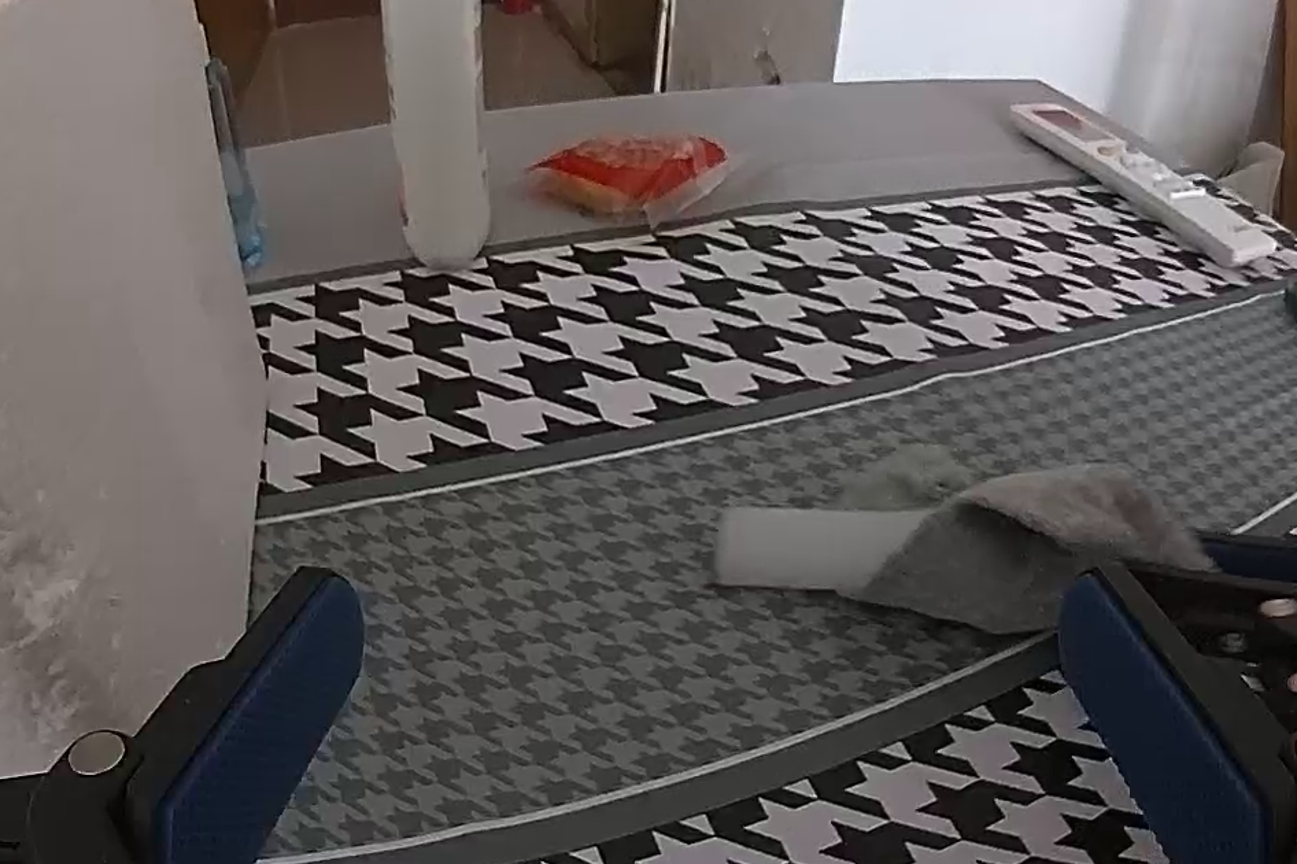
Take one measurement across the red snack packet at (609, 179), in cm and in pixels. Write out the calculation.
Physical span ≈ 8.7 cm
Endpoints: (534, 182), (723, 177)
Apparent span = sqrt((723 - 534)^2 + (182 - 177)^2) = 189 px
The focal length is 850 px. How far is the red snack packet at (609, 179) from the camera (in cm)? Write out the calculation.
Depth = focal length * physical span / apparent span = 850 * 8.7 / 189 = 39.1 cm
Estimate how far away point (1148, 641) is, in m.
0.09
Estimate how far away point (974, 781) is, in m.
0.17
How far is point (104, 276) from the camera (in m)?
0.12
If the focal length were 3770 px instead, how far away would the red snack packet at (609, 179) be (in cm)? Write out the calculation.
Depth = focal length * physical span / apparent span = 3770 * 8.7 / 189 = 173.5 cm
